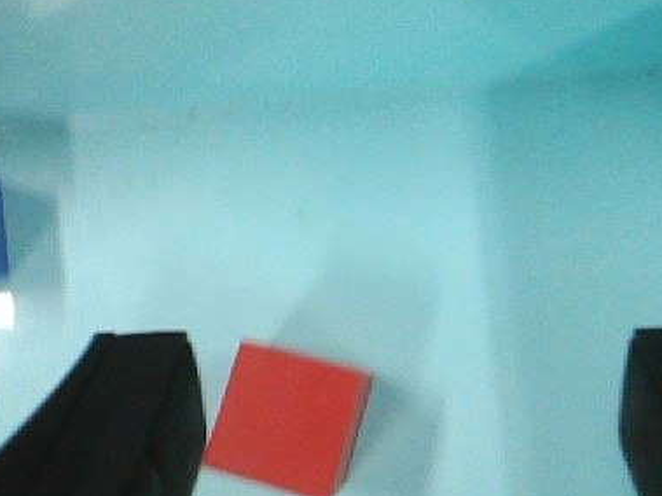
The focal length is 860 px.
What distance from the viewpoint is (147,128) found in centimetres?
29.6

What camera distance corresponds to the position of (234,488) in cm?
27.6

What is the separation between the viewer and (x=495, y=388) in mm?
268

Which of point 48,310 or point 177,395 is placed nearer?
point 177,395

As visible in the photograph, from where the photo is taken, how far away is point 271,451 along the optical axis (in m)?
0.239

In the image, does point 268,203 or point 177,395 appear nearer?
point 177,395

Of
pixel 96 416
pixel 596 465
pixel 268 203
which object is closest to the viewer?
pixel 96 416

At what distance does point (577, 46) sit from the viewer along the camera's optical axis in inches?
10.16

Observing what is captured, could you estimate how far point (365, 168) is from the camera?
0.285m

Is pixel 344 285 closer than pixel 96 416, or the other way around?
pixel 96 416

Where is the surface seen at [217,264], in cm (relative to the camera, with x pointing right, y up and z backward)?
(-3.7, -0.5, -28.6)

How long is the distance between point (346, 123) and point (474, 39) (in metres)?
0.056

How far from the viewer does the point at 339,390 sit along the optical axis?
240mm

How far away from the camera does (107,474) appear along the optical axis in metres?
0.095

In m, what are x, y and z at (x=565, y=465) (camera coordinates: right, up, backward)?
(0.070, -0.065, -0.263)

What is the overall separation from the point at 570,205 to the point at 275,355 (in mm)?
106

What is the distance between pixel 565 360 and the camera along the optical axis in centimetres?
26.6

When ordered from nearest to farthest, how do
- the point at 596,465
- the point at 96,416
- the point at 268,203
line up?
the point at 96,416
the point at 596,465
the point at 268,203

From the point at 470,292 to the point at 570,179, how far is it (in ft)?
0.161

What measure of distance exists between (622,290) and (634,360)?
6.46 inches

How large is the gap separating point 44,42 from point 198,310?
9.5 cm

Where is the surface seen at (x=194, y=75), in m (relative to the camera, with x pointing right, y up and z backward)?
(-0.043, 0.054, -0.271)

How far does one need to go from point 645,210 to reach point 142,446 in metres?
0.211
